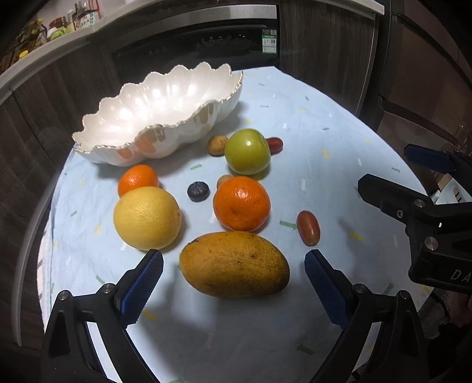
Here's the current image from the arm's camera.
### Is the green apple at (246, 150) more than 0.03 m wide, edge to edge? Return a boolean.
True

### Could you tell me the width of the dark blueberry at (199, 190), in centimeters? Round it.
Something like 2 cm.

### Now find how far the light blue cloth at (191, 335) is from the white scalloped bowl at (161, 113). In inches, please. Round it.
Roughly 13 in.

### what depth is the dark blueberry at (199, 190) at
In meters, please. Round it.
0.17 m.

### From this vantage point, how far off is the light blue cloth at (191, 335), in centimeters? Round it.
About 10 cm.

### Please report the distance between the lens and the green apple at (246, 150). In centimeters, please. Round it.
The green apple at (246, 150) sits about 16 cm away.

